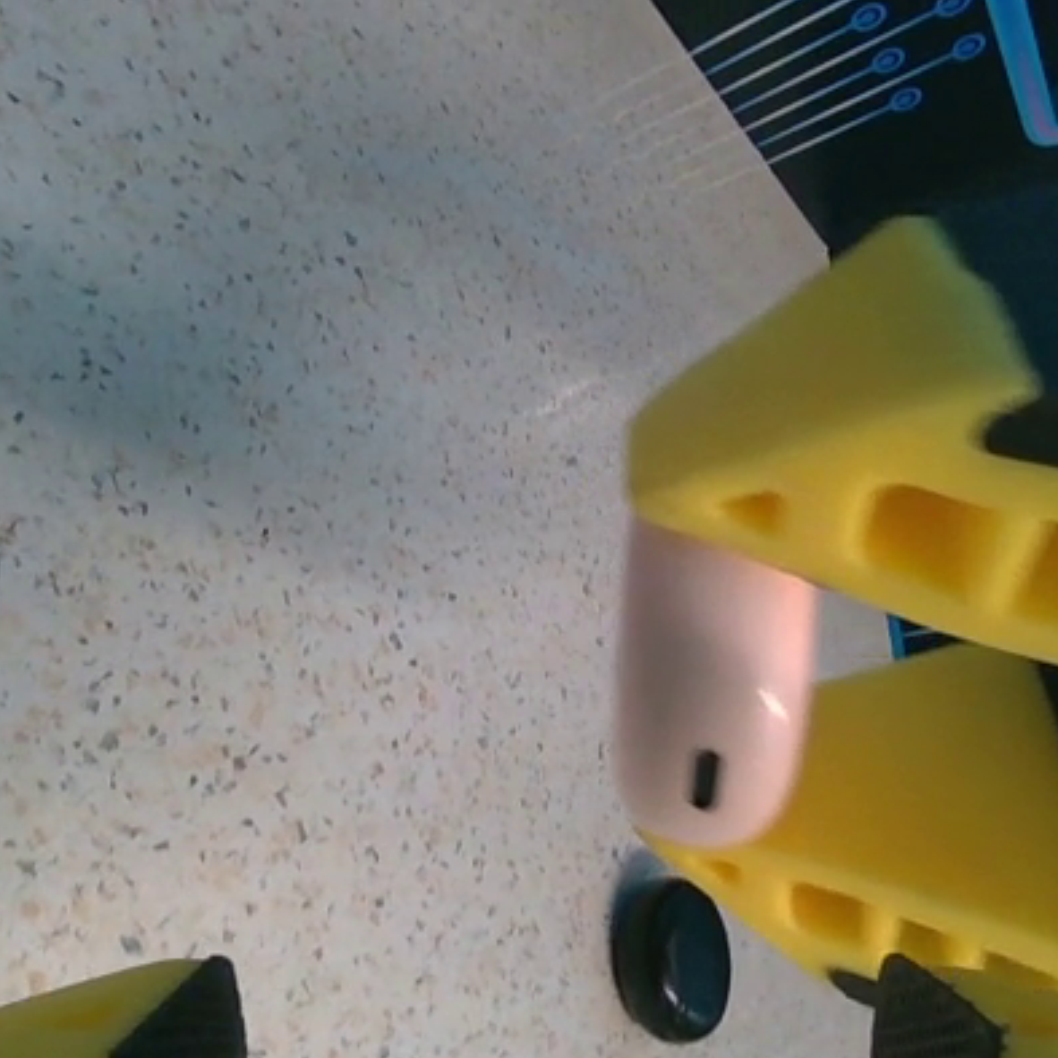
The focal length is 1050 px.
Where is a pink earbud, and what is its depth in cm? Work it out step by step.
Pixel: (715, 648)
Edges: (619, 680), (812, 691)
Apparent span = √((812 − 619)² + (691 − 680)²) = 193 px
True span ≈ 2.0 cm
Distance from the camera = focal length × true span ÷ apparent span = 1050 × 2.0 ÷ 193 = 10.9 cm
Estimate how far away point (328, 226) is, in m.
0.264
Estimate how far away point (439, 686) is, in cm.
26.5
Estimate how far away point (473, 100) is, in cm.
34.1
